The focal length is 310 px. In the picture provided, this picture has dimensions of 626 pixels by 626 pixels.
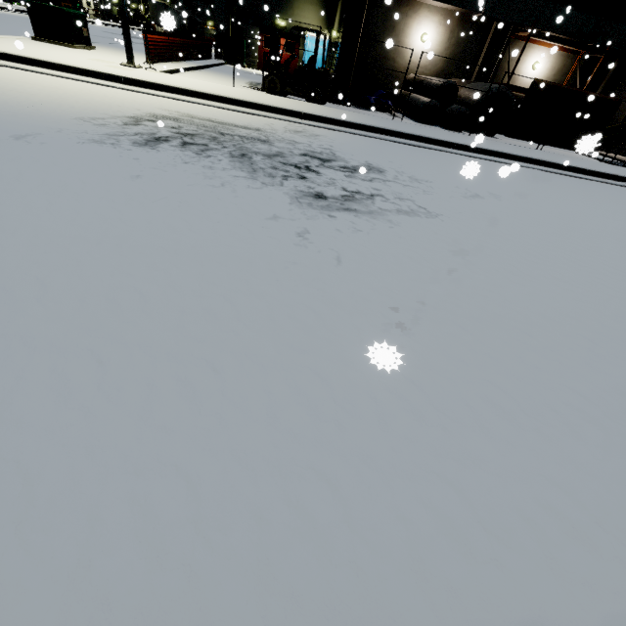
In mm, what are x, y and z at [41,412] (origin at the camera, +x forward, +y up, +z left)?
(1511, -479, 1310)

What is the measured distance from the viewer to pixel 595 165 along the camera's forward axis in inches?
476

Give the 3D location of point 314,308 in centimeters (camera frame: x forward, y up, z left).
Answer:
(249, 4, -1)

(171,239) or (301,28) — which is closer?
(171,239)

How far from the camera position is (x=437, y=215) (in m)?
4.84

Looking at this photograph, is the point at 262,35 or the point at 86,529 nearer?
the point at 86,529

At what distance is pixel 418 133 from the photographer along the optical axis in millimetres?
9930

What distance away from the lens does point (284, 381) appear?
1.90 meters

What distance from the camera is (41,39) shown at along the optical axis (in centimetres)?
1147

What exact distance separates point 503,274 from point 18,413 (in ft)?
14.1

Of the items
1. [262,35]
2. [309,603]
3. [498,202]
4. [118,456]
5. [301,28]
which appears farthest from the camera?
[262,35]

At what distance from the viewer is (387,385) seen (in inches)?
79.0

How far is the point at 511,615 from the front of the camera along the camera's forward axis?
122cm

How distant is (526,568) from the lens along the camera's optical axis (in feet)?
4.45

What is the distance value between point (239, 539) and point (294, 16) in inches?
1191

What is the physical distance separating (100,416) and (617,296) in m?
5.20

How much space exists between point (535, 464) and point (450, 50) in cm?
2305

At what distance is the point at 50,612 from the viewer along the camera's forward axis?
1.02 meters

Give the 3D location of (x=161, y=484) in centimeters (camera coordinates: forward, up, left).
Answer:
(136, -74, 65)

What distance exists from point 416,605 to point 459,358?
1555 mm

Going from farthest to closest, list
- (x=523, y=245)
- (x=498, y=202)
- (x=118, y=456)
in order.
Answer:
(x=498, y=202) > (x=523, y=245) > (x=118, y=456)

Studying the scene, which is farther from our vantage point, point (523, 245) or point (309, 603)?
point (523, 245)

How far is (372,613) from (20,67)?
12746 mm
